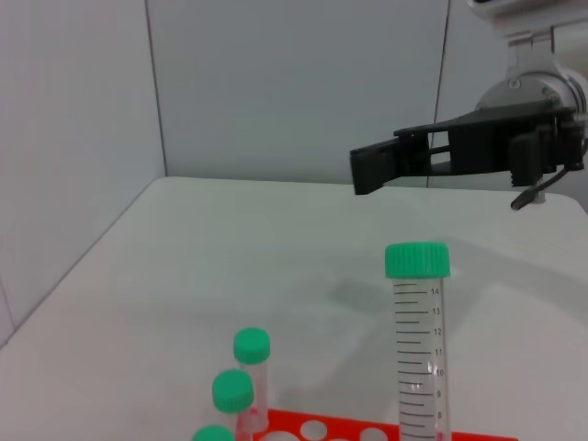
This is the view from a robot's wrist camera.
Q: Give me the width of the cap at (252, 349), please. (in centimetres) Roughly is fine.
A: The width of the cap at (252, 349) is 2 cm.
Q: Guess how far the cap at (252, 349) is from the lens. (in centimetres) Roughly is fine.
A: Looking through the camera, the cap at (252, 349) is about 31 cm away.
